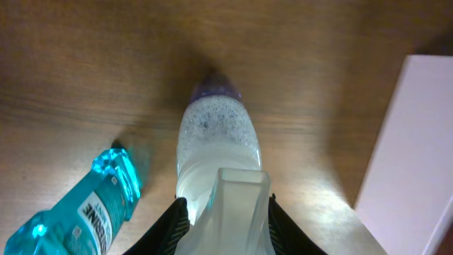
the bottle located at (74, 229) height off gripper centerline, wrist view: Down 6cm.
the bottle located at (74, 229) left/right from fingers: Left 10cm.
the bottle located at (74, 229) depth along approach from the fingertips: 4cm.
